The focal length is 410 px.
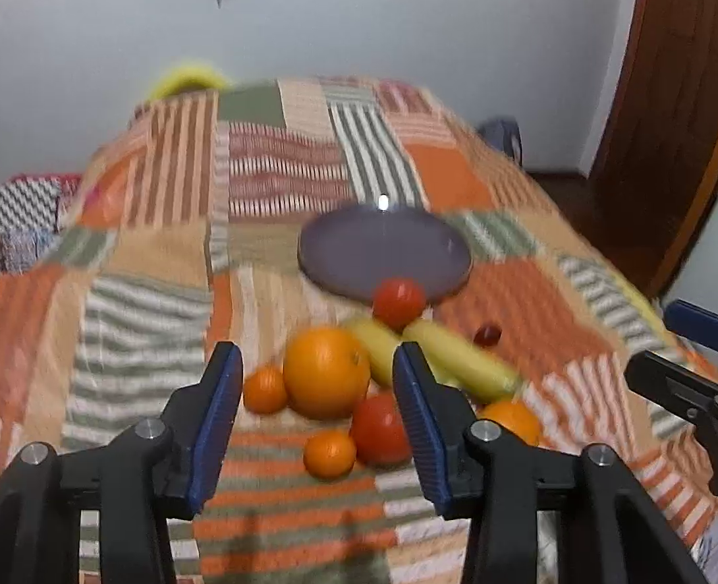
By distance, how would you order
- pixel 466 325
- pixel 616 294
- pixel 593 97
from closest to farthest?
pixel 466 325 < pixel 616 294 < pixel 593 97

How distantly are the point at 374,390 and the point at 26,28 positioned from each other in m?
1.478

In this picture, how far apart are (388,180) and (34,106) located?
1295 millimetres

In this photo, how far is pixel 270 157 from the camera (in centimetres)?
53.9

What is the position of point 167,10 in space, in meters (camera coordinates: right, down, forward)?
(-0.593, -0.884, 0.947)

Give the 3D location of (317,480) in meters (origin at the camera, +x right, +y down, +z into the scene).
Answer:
(-0.025, 0.127, 0.249)

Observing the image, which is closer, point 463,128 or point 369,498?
point 369,498

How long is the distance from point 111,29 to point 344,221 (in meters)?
1.144

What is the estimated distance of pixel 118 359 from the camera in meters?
0.296

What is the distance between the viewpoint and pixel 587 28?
1.490m

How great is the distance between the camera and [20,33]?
75.7cm

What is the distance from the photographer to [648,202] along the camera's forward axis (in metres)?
1.712

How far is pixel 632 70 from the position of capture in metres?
1.560

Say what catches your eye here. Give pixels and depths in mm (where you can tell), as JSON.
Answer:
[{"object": "purple plate", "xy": [384, 246], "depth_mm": 467}, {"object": "wooden door", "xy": [694, 55]}, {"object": "bedspread", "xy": [161, 285], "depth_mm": 366}]

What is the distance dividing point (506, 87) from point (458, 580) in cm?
187.8

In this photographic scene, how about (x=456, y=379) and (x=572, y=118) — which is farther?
(x=572, y=118)

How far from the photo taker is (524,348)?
361 millimetres

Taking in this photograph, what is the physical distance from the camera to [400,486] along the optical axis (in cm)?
24.7
